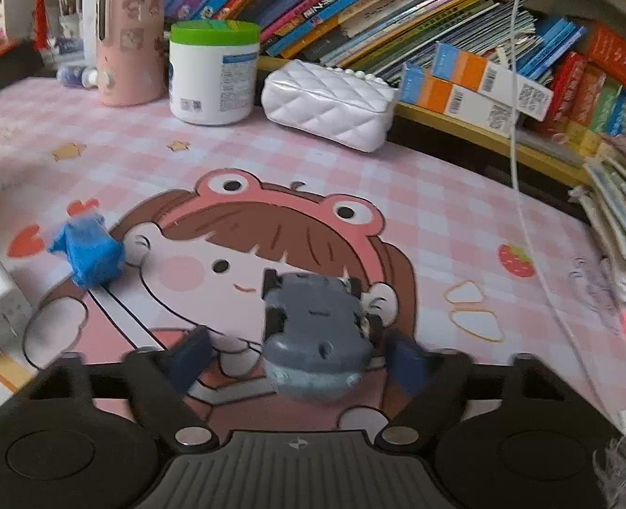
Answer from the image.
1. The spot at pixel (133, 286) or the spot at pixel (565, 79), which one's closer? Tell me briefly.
The spot at pixel (133, 286) is in front.
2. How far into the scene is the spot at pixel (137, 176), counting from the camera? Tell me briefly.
The camera is 24.6 centimetres from the spot at pixel (137, 176).
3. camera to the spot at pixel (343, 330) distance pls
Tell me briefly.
Roughly 11.2 centimetres from the viewpoint.
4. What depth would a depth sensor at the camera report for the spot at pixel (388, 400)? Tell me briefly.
Estimated at 15.5 centimetres.
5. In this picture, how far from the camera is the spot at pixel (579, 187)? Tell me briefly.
It's roughly 32.9 centimetres from the lens.
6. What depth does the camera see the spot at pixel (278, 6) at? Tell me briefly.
I'd estimate 37.7 centimetres.
